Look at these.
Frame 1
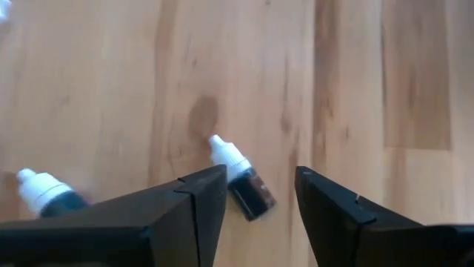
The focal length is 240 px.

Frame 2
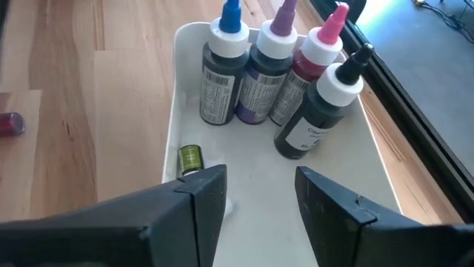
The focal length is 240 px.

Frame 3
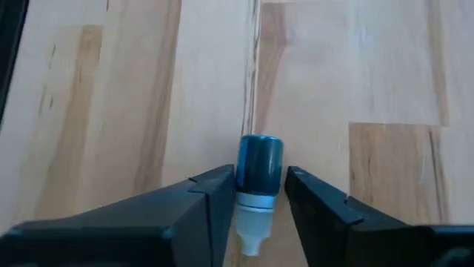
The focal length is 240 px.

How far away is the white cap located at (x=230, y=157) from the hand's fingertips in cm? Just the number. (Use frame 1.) 2.4
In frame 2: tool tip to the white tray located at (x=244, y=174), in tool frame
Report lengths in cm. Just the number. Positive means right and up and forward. (-0.8, -5.4, 9.1)
